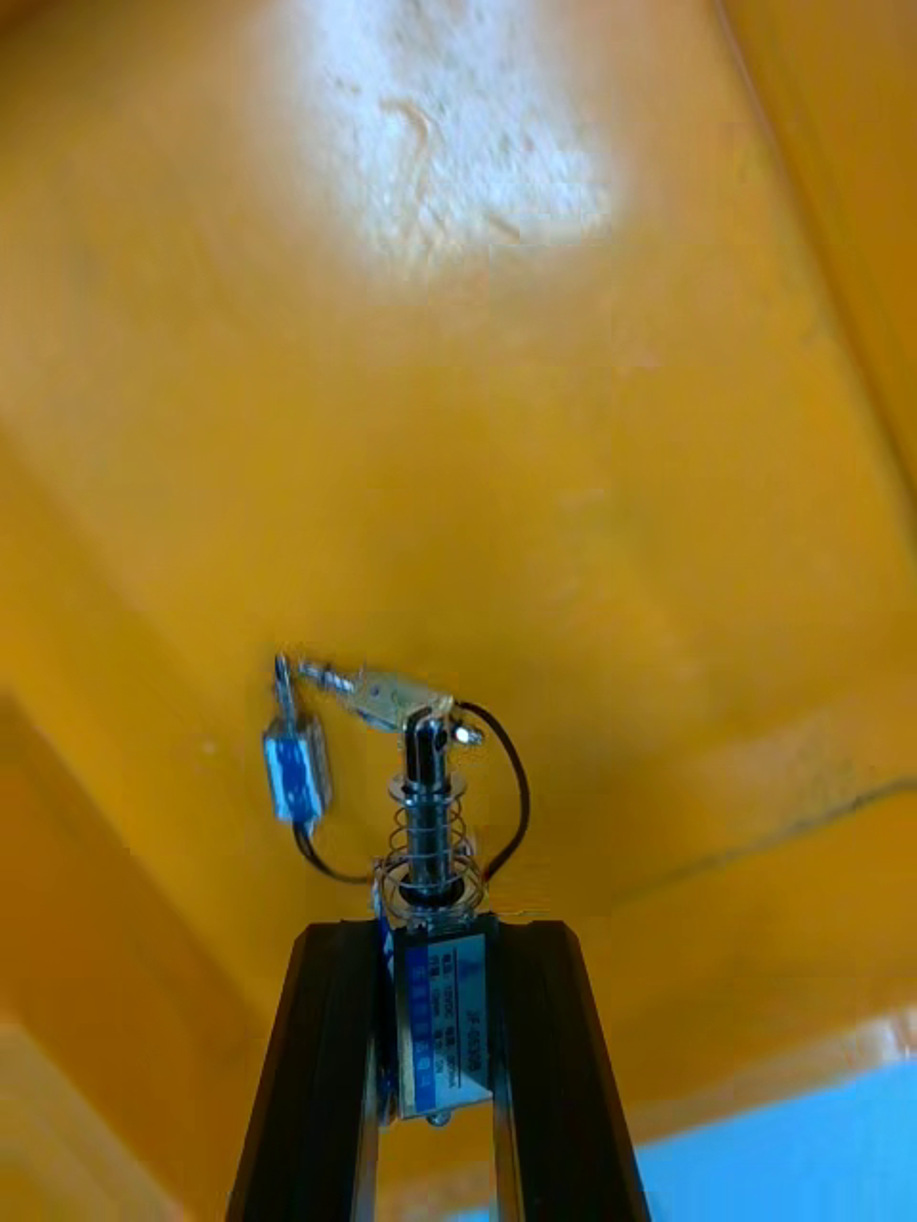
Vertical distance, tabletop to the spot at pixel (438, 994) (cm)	13.6
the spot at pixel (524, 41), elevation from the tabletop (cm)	0.0
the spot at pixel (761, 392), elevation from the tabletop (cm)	0.0
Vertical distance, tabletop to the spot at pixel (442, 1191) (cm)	6.7
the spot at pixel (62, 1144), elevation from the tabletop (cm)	6.5
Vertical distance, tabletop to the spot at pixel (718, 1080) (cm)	6.7
